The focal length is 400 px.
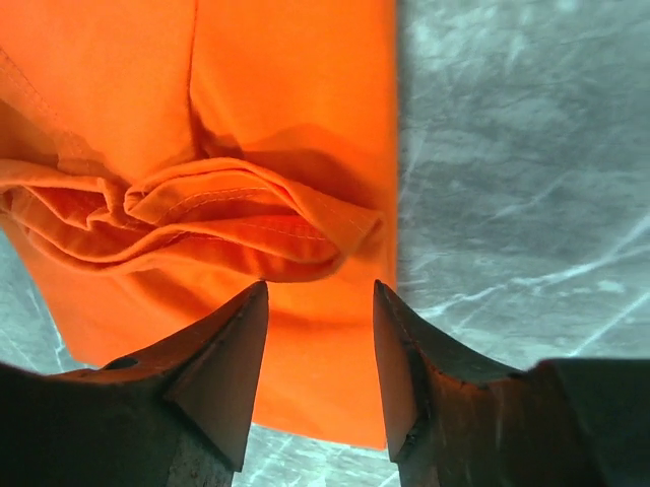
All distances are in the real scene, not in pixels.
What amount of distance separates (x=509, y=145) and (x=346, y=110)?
0.054 metres

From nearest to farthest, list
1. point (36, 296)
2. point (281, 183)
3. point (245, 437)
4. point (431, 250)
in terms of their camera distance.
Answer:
point (245, 437)
point (281, 183)
point (431, 250)
point (36, 296)

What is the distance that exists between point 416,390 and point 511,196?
0.308ft

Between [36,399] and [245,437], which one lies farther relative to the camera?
[245,437]

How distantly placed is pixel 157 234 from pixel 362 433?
0.500ft

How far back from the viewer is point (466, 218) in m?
0.149

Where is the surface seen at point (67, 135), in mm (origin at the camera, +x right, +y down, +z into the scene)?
(-114, -46, 170)

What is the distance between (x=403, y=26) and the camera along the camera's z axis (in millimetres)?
118

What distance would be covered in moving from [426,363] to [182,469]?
0.161 ft

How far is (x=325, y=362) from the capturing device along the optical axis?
7.65 inches

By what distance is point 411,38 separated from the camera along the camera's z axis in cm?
12.0

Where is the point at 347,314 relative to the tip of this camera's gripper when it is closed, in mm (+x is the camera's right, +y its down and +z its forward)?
(12, 14, 28)

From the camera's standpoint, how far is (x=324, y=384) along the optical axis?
0.666 ft

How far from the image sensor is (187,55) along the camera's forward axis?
13.3 cm

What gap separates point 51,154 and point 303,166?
0.123m

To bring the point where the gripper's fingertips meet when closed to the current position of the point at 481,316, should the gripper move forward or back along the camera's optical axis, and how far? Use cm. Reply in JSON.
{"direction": "forward", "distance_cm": 2.5}

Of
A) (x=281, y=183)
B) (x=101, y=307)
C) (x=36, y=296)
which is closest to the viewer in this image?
(x=281, y=183)

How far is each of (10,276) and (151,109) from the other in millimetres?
230

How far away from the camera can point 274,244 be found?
13.9 centimetres

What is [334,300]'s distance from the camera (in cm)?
17.4

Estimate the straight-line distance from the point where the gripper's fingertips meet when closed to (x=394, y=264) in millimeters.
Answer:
37

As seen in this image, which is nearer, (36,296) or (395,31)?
(395,31)

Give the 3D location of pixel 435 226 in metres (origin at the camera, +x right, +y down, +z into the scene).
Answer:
(0.040, -0.006, 0.155)

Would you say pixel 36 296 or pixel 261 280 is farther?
pixel 36 296

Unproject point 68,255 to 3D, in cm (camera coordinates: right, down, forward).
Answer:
(-12.0, 0.6, 18.0)

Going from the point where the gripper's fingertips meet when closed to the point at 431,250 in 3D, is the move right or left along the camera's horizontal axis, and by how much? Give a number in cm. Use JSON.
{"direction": "right", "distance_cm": 4.5}

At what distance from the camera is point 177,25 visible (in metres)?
0.129
